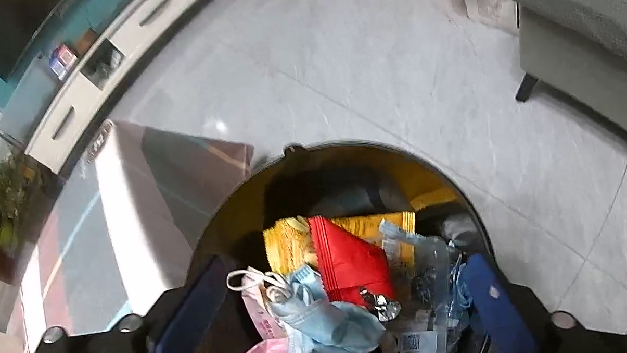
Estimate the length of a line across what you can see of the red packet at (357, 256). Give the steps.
True size ≈ 4.2 cm
Opposite edges: (318, 266), (383, 251)
Apparent size = √((383 - 318)² + (266 - 251)²) = 67 px
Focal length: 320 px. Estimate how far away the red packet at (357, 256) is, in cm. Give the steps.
Depth = focal length · true size / apparent size = 320 · 4.2 / 67 = 20.1 cm
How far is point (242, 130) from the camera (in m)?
0.930
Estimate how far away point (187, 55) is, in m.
1.370
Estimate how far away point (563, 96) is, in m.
0.618
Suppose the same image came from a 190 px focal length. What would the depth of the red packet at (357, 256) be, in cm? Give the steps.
Depth = focal length · true size / apparent size = 190 · 4.2 / 67 = 11.9 cm
